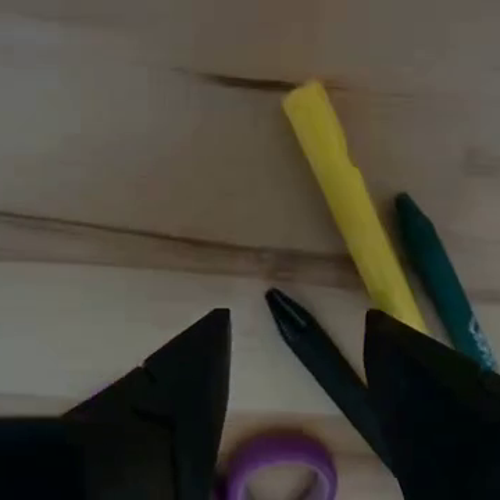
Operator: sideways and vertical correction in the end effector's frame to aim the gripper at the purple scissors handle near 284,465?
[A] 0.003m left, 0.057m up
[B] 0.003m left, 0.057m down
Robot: B
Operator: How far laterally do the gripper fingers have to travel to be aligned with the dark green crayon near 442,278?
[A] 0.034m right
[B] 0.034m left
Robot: A
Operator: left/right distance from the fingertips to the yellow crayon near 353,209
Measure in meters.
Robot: 0.010m right
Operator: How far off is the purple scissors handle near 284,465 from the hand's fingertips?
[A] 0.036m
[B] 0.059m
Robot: B
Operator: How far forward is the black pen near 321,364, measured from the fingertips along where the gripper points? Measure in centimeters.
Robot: 0.7cm
